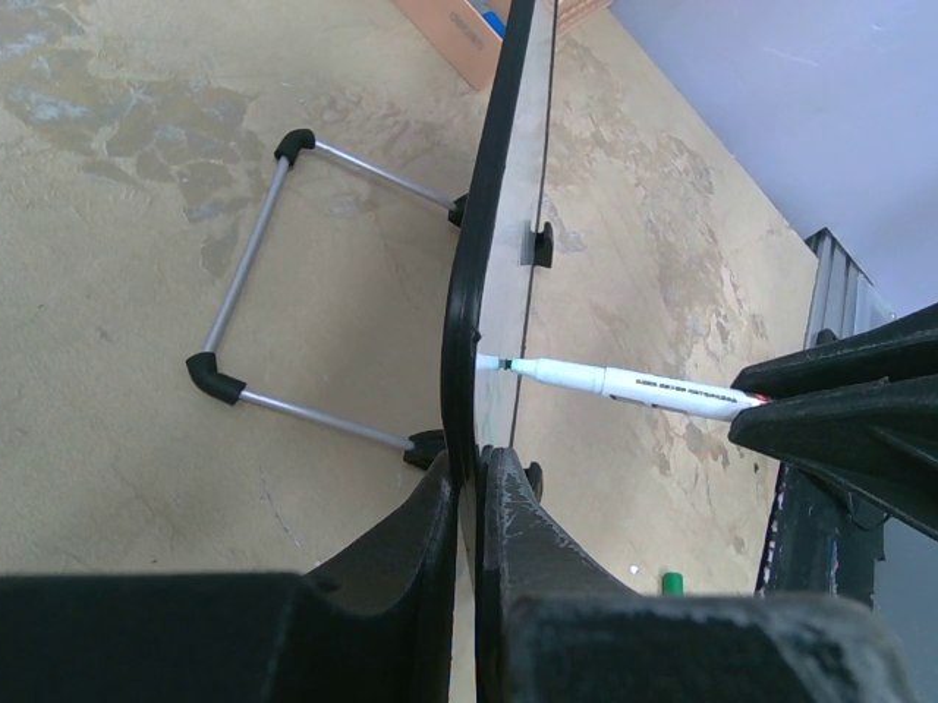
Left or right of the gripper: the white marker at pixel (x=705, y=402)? Right
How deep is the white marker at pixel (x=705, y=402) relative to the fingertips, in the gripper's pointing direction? ~36mm
